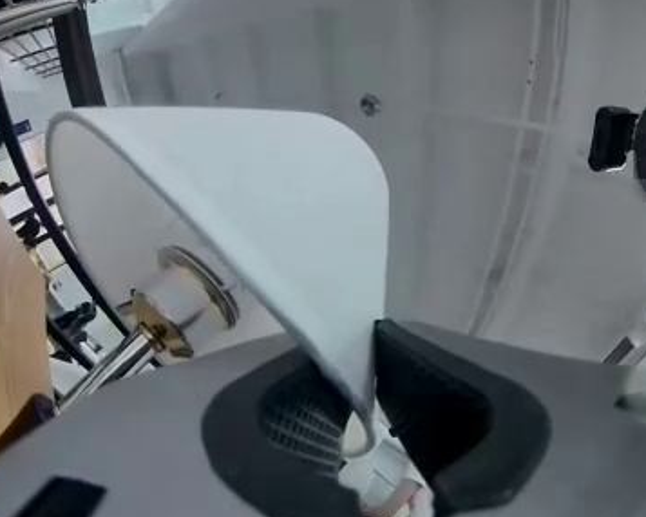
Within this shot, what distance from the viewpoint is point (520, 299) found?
8.957 ft

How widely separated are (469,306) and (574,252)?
1.597 meters

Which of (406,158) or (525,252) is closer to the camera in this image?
(525,252)

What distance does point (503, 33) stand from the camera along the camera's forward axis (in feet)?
4.424

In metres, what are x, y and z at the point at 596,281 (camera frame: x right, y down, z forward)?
(2.548, 0.374, 1.929)

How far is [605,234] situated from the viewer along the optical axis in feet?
5.479

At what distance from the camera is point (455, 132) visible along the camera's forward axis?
2213 mm

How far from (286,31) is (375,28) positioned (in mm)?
1464

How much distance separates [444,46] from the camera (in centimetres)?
175.7

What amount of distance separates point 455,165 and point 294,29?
2689mm

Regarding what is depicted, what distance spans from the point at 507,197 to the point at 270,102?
12.010ft

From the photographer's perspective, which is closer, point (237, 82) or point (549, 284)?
point (549, 284)

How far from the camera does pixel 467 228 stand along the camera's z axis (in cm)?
275.0

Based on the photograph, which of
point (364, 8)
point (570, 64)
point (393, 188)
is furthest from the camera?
point (393, 188)

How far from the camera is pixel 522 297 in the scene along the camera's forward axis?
2.697 metres

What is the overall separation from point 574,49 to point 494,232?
1.841 metres

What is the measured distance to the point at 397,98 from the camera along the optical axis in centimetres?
243.3

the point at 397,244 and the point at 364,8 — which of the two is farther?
the point at 397,244

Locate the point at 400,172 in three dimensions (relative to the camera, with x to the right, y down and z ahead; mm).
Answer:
(912, -993, 3010)

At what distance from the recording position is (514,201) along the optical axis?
211.7 cm

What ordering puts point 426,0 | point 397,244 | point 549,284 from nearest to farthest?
point 426,0
point 549,284
point 397,244

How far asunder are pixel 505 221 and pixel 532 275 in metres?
0.717

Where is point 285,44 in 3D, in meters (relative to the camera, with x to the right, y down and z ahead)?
(-0.601, -2.852, 2.986)
